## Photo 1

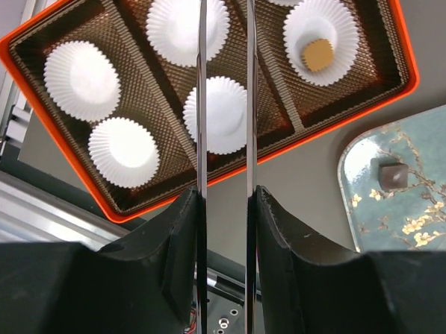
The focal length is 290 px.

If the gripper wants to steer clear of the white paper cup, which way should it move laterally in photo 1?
left
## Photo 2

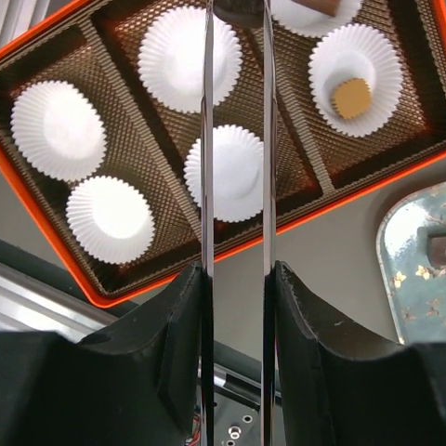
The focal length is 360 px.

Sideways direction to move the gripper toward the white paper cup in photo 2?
right
